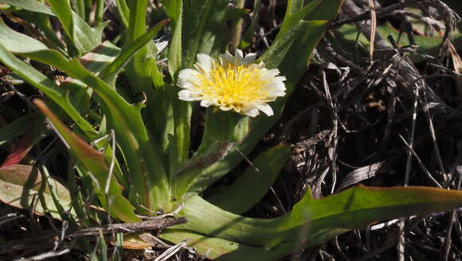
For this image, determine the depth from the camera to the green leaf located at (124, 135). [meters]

The green leaf located at (124, 135) lies at roughly 0.18 m from the camera.

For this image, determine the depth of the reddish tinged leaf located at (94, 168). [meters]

The reddish tinged leaf located at (94, 168) lies at roughly 0.17 m from the camera.

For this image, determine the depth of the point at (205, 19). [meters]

The point at (205, 19) lies at roughly 0.21 m from the camera.

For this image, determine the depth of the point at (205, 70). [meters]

The point at (205, 70) lies at roughly 0.19 m from the camera.

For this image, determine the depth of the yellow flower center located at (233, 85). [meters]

The yellow flower center located at (233, 85) lies at roughly 0.19 m from the camera.

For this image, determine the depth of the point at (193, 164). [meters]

The point at (193, 164) lies at roughly 0.20 m from the camera.

